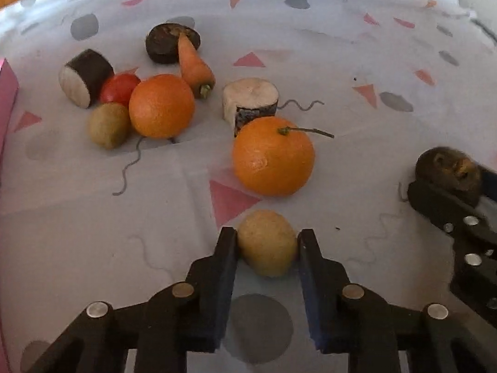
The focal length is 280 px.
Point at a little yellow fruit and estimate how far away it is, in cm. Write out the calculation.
Position in the image: (267, 243)
Edges: (243, 218), (292, 267)
Size in the image = √((292 − 243)² + (267 − 218)²) = 69 px
True size ≈ 2.9 cm
Distance = focal length × true size ÷ size in the image = 280 × 2.9 ÷ 69 = 11.8 cm
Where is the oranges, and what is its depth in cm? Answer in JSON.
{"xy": [273, 156], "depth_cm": 12.6}
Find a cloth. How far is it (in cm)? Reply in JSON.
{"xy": [361, 62], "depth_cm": 23.6}
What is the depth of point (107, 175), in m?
0.140
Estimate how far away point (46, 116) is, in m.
0.161
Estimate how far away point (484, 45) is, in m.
0.346
